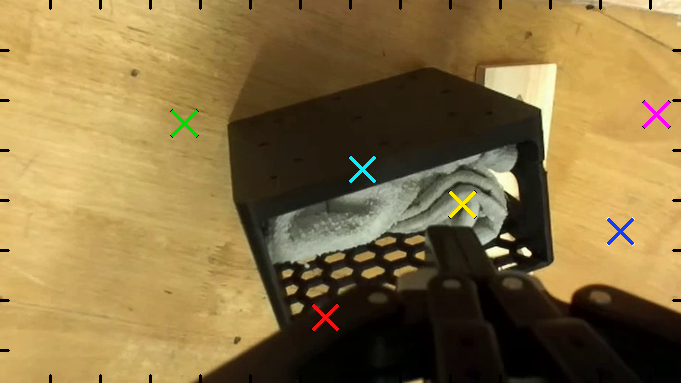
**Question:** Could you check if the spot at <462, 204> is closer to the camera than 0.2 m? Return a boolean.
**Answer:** False

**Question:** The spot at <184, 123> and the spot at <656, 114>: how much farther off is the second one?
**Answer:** Roughly 0.072 m.

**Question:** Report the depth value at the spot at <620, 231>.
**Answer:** About 0.427 m.

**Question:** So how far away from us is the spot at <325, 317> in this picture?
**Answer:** The depth is 0.112 m.

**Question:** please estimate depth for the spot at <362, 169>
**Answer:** It's about 0.212 m away.

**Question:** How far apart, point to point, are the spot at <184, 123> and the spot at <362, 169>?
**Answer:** approx 0.153 m

